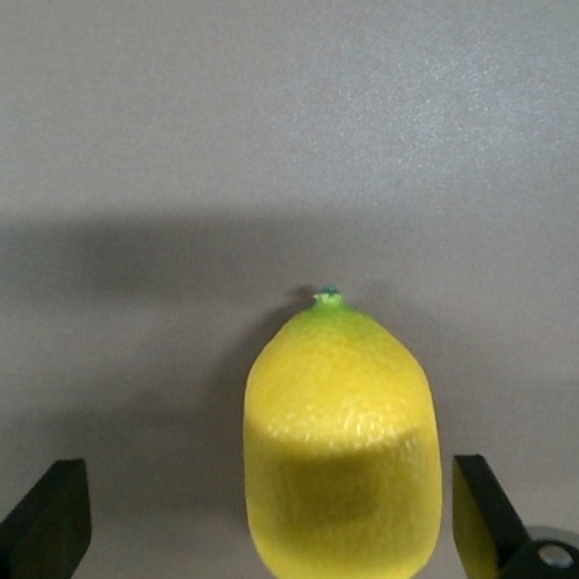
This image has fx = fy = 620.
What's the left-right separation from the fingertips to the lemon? right 18mm
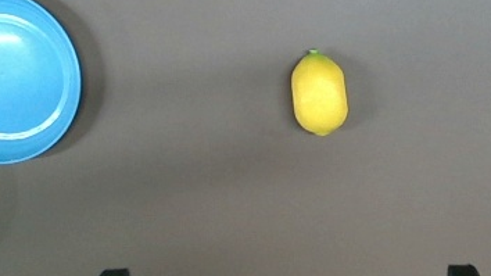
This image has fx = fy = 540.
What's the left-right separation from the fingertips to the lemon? right 6mm
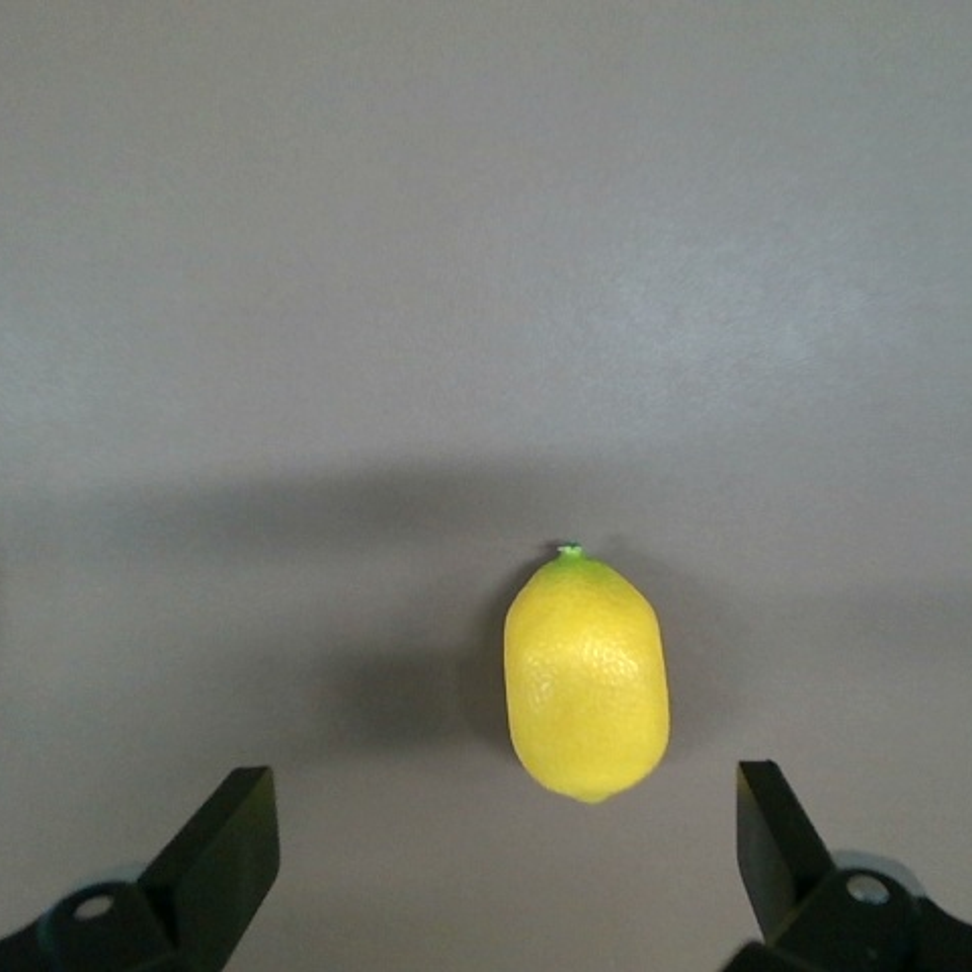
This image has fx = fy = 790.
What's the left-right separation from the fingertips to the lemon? right 20mm
